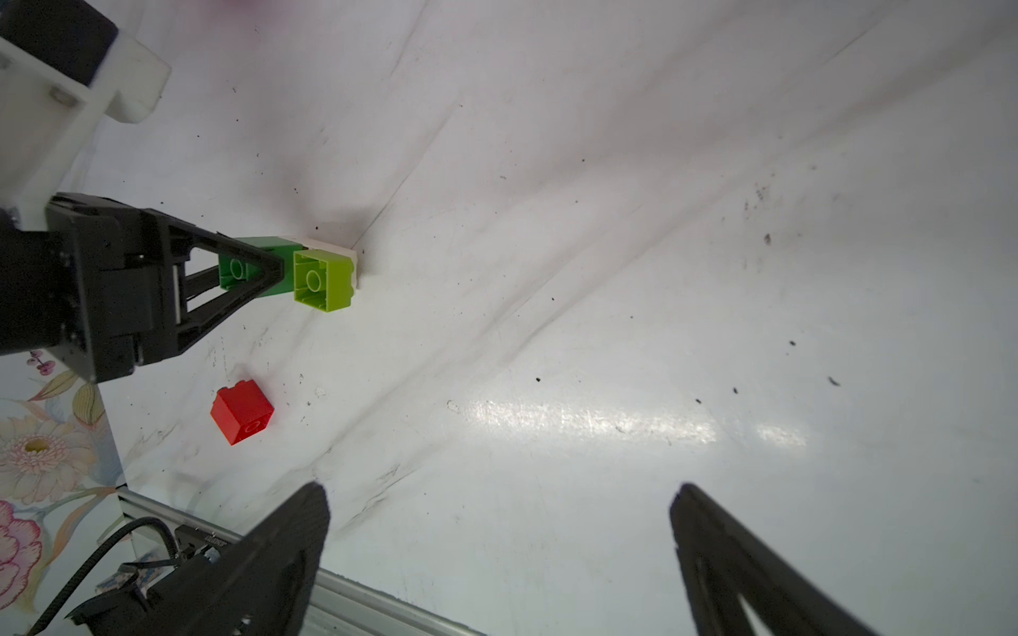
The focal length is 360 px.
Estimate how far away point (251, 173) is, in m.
0.30
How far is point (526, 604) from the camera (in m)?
0.25
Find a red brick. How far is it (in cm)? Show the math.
Position in the image: (242, 412)
Edge pixels: (226, 387), (256, 433)
Size in pixels = sqrt((256 - 226)**2 + (433 - 387)**2) = 55 px
Physical size ~ 4.9 cm
Distance from the camera = focal length * physical size / size in pixels = 360 * 4.9 / 55 = 32.1 cm
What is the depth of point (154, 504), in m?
0.53
